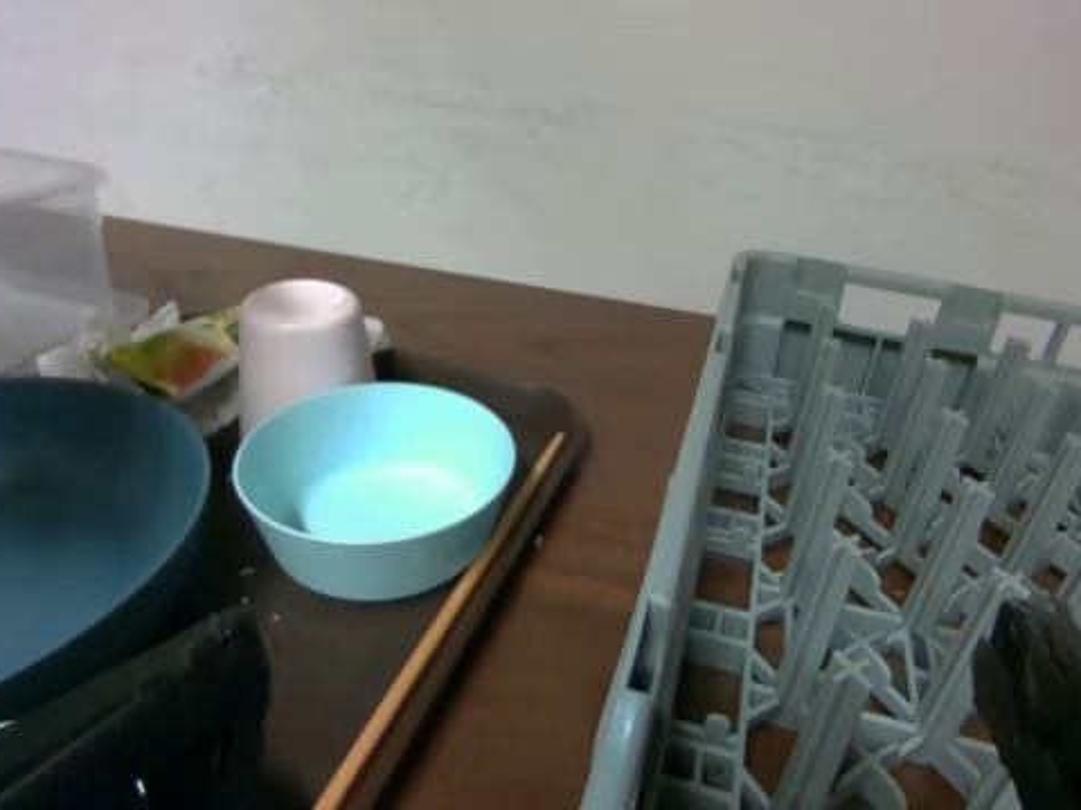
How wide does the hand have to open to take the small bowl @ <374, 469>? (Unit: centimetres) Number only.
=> 11.1
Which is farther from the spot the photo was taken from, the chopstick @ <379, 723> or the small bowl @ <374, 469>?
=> small bowl
